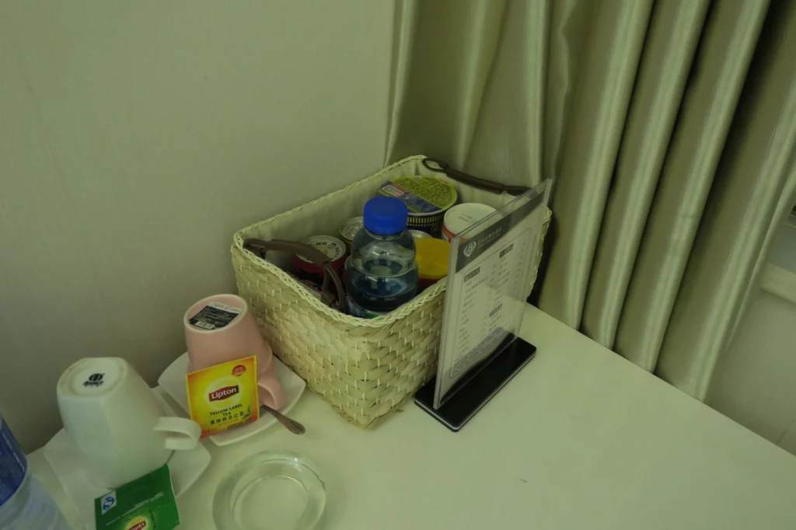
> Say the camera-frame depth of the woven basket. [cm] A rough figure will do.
60
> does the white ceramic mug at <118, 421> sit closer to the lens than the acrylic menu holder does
Yes
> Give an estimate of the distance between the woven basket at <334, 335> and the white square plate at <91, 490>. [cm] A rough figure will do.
24
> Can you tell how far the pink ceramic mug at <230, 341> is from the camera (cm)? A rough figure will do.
61
